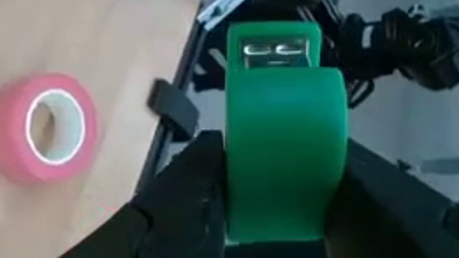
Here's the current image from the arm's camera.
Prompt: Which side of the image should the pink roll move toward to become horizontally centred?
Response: right

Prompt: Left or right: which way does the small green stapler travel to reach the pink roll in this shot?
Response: left

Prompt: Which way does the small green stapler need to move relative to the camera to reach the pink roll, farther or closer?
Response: farther

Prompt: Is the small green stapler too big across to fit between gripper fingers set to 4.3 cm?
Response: no

